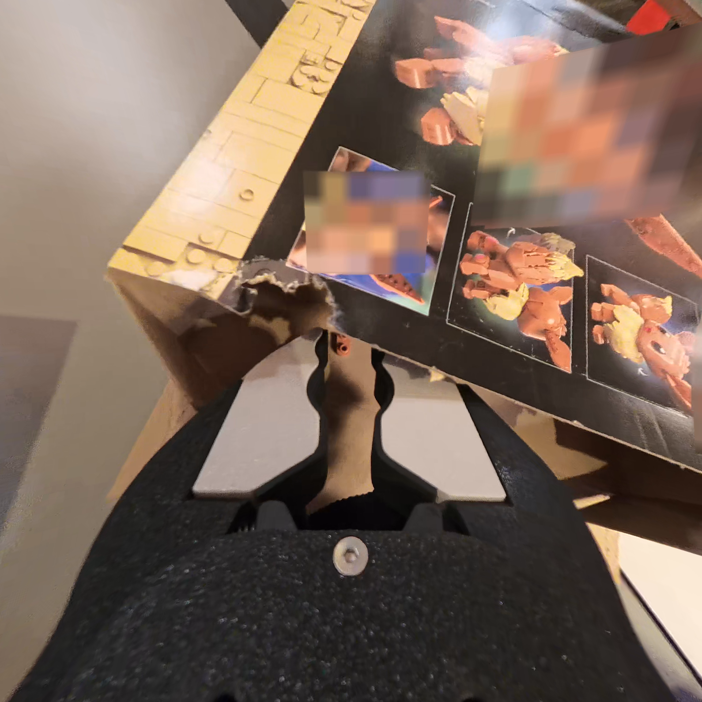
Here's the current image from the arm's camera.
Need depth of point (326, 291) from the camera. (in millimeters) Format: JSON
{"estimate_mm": 89}
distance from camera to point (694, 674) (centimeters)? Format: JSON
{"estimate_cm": 15.9}
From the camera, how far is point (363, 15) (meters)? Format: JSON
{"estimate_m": 0.137}
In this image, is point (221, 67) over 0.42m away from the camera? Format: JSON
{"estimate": false}
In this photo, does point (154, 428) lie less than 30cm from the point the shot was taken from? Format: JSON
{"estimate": true}
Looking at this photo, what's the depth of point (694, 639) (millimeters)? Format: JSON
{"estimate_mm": 161}
